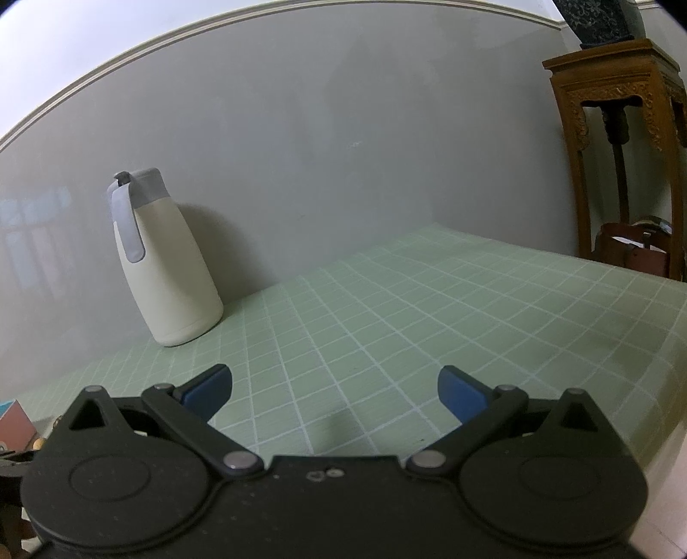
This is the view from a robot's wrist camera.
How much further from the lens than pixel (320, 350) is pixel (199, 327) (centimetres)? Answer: approximately 13.3 cm
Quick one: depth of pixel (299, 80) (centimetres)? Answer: approximately 49.7 cm
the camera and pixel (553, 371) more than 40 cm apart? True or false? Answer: false
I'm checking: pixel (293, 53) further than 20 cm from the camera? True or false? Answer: true
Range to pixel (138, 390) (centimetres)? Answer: approximately 34.0 cm
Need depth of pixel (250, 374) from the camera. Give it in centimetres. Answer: approximately 30.6 cm
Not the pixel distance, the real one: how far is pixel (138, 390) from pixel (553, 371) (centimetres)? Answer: approximately 43.9 cm
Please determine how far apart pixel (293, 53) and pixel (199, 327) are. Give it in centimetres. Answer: approximately 52.0 cm
